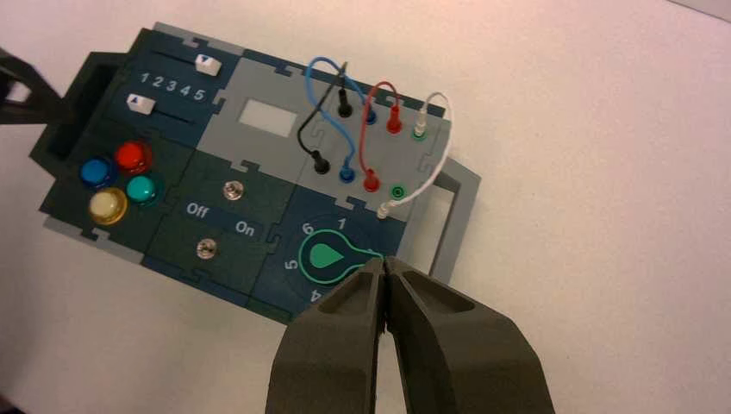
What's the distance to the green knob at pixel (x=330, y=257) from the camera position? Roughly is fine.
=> approx. 11in
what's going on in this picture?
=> a gripper is hovering over a dark puzzle-style panel with buttons, switches, sliders, a dial and colored cables on a pale surface.
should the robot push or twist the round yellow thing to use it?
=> push
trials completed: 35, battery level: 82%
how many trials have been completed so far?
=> 35 trials
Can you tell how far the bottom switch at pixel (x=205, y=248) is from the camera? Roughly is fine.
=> approx. 12in
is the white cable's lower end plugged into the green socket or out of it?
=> out of the socket
